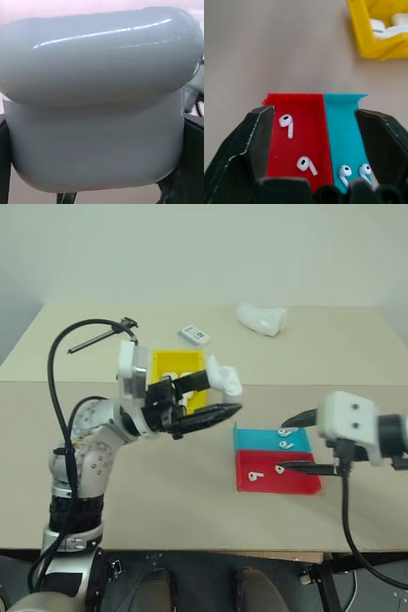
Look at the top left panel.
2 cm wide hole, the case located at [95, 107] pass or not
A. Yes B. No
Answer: B.
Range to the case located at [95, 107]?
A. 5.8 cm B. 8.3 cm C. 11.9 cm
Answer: B.
